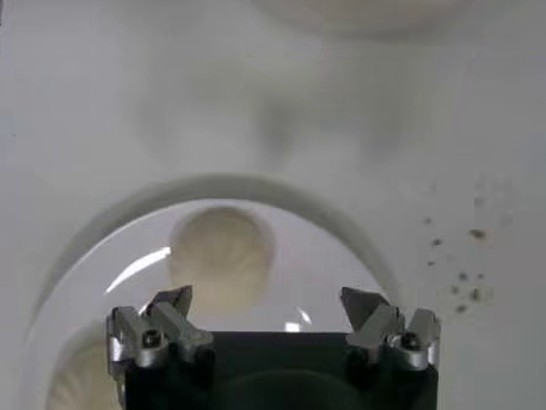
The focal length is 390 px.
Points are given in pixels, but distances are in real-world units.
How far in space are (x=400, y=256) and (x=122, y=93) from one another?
29.3 cm

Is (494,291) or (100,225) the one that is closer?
(100,225)

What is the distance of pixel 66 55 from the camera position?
0.336m

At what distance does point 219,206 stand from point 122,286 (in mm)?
105

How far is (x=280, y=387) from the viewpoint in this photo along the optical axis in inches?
5.23

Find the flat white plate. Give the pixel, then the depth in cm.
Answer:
(114, 268), 31.5 cm

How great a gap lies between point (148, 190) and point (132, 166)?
26 mm

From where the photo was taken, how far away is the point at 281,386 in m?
0.134

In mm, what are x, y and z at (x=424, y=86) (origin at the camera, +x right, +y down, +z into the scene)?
(144, -113, 381)

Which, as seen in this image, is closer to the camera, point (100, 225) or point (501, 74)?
point (100, 225)

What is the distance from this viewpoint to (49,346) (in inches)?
11.89

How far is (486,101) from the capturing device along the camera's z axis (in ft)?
1.276

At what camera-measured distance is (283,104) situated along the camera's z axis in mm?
361

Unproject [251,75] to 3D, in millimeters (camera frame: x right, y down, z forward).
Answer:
(-20, -118, 358)

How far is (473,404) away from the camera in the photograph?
1.217 ft

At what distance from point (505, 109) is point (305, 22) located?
0.212 m

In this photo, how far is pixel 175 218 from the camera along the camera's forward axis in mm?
319

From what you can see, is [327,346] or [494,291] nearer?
[327,346]
